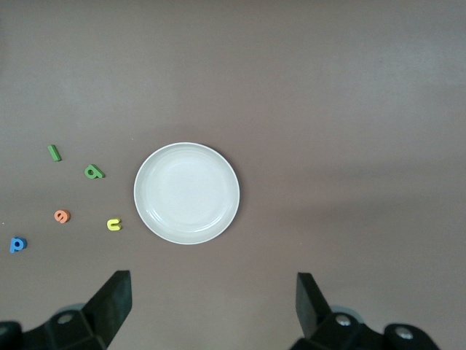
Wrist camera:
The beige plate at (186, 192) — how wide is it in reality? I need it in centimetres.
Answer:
20.0 centimetres
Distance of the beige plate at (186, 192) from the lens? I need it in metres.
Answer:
0.550 metres
